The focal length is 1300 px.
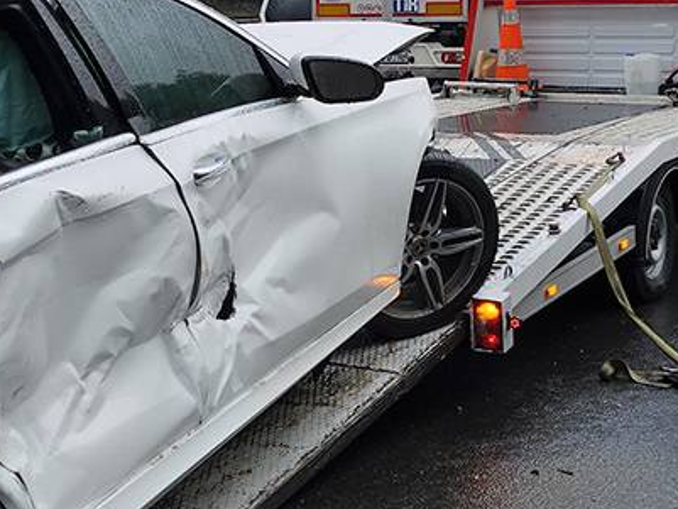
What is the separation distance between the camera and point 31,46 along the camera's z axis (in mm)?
3163

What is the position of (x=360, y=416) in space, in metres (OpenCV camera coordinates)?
(0.07, 0.52, 4.20)

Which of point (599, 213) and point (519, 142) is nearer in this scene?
point (599, 213)

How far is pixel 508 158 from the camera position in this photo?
6620 millimetres

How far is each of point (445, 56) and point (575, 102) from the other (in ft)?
14.9

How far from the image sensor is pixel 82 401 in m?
2.91

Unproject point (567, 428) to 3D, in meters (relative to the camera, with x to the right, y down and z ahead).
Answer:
(0.87, 0.66, 4.99)

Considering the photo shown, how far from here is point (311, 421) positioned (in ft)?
13.7

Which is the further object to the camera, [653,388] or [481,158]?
[481,158]

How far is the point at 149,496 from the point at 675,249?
16.6 feet

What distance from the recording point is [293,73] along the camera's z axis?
407 cm

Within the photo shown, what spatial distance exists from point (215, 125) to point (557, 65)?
6291 mm

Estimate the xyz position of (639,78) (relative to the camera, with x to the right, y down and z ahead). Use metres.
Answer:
(2.06, -1.21, 8.89)

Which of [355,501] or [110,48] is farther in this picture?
[355,501]

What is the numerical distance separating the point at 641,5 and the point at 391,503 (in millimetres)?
5764

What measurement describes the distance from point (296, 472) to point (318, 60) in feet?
4.15

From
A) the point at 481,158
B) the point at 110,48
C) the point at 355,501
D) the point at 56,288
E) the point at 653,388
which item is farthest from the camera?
the point at 481,158

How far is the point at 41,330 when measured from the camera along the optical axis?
273 cm

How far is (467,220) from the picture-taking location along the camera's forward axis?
5.07 meters

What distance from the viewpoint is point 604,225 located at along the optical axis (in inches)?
236

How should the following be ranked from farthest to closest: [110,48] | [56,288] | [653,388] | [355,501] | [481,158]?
[481,158] → [653,388] → [355,501] → [110,48] → [56,288]

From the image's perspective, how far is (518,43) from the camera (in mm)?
9391

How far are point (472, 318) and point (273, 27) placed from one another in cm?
158
